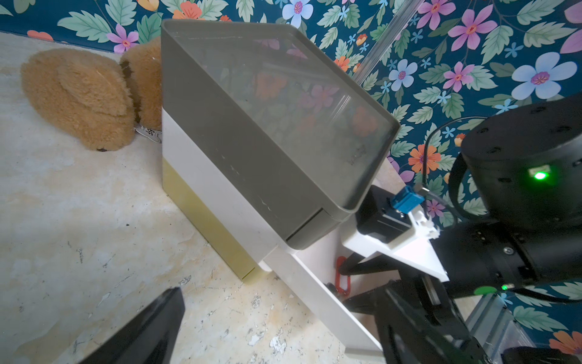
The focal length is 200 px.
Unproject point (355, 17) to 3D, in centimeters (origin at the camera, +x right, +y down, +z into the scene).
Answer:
(22.1, -46.8, 60.7)

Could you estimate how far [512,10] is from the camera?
0.48 meters

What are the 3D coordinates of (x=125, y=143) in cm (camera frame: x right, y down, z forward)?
(-23.6, -5.7, 30.6)

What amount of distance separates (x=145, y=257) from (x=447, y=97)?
2.640ft

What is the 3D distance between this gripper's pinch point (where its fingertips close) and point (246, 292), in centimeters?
21.6

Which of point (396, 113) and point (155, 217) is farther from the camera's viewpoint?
point (396, 113)

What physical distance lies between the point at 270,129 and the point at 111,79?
0.22 meters

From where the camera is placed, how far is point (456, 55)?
0.56 m

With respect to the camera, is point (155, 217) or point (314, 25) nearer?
point (155, 217)

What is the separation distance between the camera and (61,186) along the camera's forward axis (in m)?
0.26

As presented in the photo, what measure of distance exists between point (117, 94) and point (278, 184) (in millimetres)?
233

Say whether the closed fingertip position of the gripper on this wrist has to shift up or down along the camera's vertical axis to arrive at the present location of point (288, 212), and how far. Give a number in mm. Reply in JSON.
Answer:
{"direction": "up", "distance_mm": 28}

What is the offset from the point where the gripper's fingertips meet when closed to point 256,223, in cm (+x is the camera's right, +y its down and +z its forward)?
(-2.5, -1.3, 10.5)

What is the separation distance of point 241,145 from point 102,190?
0.24m

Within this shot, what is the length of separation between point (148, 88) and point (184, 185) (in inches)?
5.75

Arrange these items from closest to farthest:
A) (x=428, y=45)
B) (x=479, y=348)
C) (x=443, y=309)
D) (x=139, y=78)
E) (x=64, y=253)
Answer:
(x=443, y=309) → (x=64, y=253) → (x=139, y=78) → (x=479, y=348) → (x=428, y=45)

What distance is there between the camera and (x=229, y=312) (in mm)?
263

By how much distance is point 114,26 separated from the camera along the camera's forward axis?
0.41 metres

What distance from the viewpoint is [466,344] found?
396 mm

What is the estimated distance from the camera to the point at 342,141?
0.624 ft

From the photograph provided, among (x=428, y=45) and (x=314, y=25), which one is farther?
(x=428, y=45)

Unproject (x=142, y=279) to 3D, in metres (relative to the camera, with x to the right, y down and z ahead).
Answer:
(-0.168, 0.108, 0.243)

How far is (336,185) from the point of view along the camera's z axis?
152 mm

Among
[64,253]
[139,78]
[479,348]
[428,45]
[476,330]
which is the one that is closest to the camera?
[64,253]

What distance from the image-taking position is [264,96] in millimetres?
177

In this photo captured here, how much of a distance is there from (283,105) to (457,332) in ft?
0.75

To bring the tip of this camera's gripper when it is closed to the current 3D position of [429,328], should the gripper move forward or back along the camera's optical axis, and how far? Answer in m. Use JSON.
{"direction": "back", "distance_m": 0.029}
